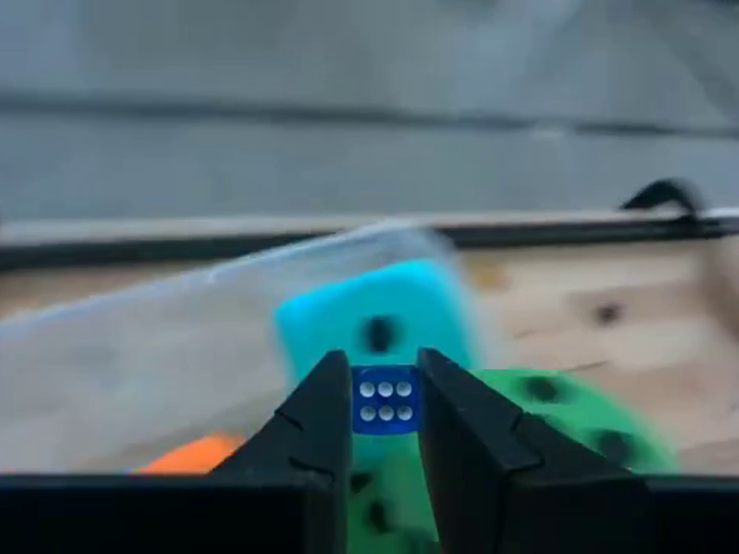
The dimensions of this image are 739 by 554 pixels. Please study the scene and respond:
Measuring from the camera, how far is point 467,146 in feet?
6.569

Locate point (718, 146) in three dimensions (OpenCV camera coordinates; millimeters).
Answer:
(1745, -652, 2591)

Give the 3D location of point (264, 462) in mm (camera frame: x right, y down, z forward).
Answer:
(-13, 22, 59)

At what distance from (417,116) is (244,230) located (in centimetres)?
174.2

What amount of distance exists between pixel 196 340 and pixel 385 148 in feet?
5.211

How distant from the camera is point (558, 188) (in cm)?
202.2

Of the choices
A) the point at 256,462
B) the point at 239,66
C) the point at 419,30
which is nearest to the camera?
the point at 256,462

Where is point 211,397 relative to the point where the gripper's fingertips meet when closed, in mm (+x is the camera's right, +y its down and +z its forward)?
(-115, 65, 236)

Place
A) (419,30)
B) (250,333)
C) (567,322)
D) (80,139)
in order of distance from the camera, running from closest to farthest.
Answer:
(250,333) < (567,322) < (80,139) < (419,30)

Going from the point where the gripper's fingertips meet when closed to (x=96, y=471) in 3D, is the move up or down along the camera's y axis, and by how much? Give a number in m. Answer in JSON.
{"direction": "down", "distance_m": 0.102}

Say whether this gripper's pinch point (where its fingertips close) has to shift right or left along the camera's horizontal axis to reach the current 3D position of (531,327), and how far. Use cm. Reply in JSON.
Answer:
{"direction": "right", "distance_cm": 14.5}

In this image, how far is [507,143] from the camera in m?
2.091

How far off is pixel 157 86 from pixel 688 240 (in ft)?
5.397

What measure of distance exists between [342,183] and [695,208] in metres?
1.209

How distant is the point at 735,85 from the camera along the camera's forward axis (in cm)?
303.7

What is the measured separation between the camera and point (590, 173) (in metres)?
2.149

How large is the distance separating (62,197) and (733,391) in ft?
4.913

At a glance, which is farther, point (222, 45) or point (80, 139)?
point (222, 45)

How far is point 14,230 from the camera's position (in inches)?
13.99

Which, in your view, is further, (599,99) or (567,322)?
(599,99)

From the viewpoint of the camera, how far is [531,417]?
74mm

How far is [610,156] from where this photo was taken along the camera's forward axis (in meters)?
2.264

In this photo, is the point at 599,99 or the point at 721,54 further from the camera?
the point at 721,54

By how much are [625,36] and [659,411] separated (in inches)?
125.08

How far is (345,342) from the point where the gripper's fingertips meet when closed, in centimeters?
9.9

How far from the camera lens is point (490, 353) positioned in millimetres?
438

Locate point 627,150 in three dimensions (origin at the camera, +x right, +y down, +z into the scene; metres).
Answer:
(1.171, -0.578, 2.335)
